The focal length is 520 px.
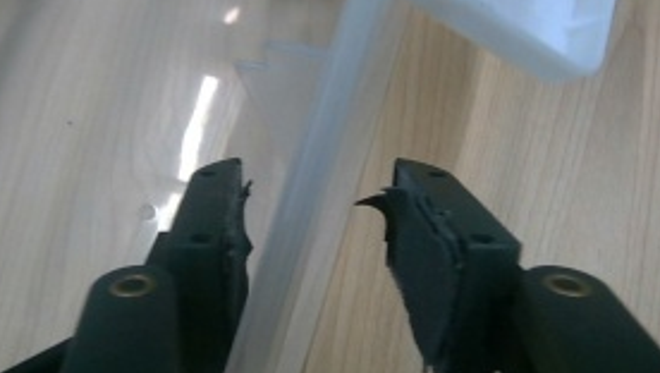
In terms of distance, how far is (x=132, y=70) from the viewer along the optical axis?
20.1 centimetres

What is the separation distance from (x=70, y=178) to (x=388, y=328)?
0.129 meters

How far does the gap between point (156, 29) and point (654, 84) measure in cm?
18.1

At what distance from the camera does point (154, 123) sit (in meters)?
0.194

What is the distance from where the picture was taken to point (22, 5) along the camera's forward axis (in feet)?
0.704

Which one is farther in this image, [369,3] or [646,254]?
[646,254]

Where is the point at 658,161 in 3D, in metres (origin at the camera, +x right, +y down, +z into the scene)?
(0.105, -0.008, 0.177)

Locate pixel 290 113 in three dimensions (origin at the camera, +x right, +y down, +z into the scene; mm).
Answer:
(-15, -27, 191)

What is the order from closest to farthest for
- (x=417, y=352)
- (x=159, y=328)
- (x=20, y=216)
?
(x=159, y=328) < (x=417, y=352) < (x=20, y=216)

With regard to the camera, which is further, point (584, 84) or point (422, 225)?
point (584, 84)

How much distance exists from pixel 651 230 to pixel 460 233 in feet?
0.391

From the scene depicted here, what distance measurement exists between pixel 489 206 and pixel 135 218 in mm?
123

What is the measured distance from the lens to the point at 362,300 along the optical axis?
0.558ft

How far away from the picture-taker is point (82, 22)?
8.25 inches

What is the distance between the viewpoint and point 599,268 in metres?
0.168

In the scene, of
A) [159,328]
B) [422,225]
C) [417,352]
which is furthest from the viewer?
[417,352]

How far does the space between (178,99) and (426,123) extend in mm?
93

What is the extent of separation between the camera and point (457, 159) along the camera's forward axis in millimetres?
182

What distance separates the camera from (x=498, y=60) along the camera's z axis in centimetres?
19.1

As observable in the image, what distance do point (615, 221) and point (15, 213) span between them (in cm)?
21.0

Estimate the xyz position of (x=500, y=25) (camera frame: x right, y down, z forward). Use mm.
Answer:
(35, -33, 111)

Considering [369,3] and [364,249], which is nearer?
[369,3]

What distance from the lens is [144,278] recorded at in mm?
75
